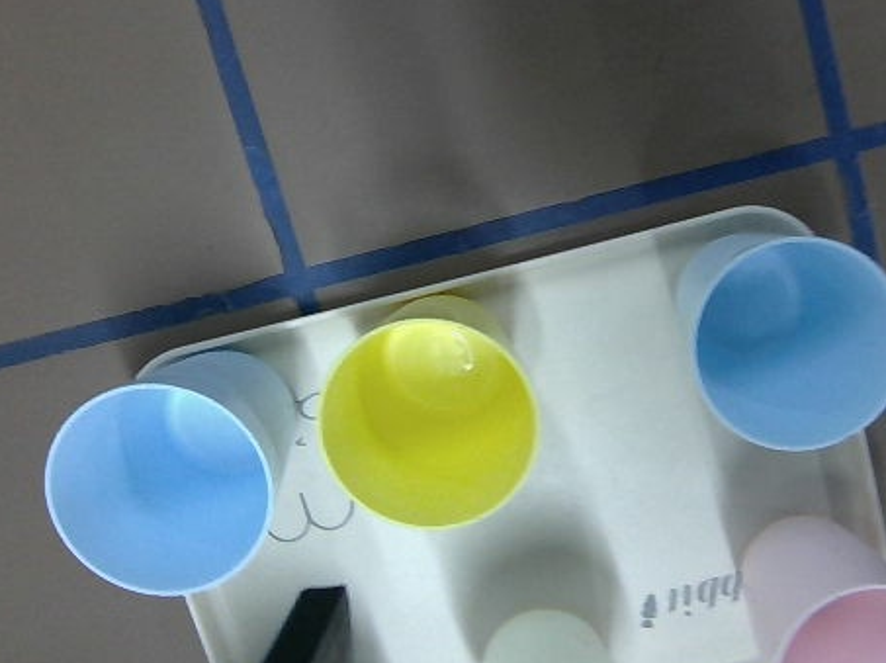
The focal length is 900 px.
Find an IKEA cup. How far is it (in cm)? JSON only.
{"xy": [165, 464], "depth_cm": 34.7}
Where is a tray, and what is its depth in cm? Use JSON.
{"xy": [630, 519], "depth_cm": 39.1}
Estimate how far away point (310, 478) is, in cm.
37.9
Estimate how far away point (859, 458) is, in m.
0.392
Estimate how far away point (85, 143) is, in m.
0.353
